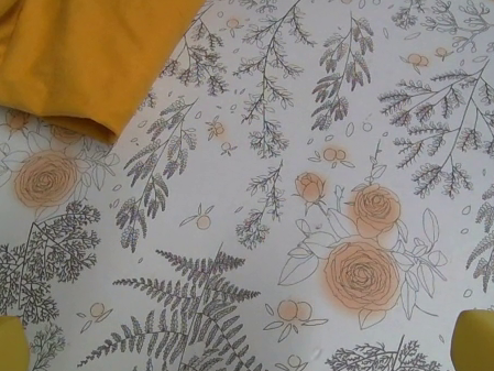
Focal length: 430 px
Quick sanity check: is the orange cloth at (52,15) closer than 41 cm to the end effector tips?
Yep

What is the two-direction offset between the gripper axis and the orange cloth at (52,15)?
12.6 cm to the left, 4.3 cm up

